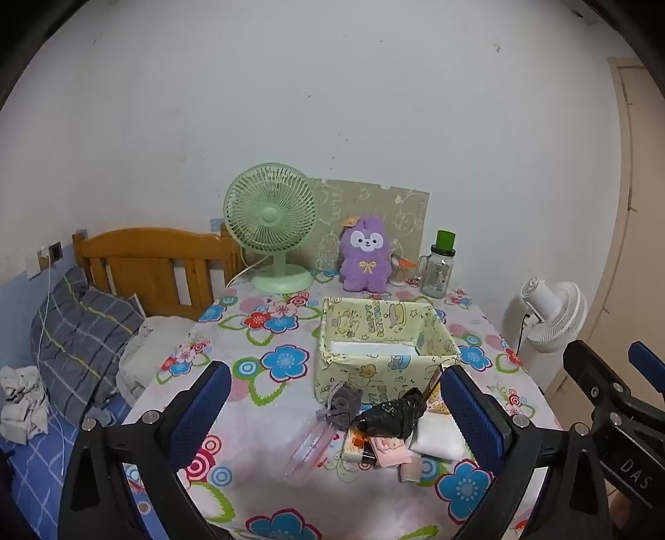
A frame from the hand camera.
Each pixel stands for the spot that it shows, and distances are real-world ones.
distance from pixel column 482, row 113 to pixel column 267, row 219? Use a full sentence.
The estimated distance from pixel column 267, row 219 to pixel column 482, row 113 is 73.4cm.
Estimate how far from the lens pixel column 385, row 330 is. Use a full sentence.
In camera coordinates, pixel column 385, row 330 has a depth of 45.5cm.
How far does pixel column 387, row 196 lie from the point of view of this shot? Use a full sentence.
Pixel column 387, row 196 lies at roughly 71.3cm from the camera.
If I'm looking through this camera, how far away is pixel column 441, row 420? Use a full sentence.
From the lens, pixel column 441, row 420 is about 28.8cm away.
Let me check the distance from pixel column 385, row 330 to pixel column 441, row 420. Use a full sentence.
The distance separating pixel column 385, row 330 and pixel column 441, row 420 is roughly 20.2cm.
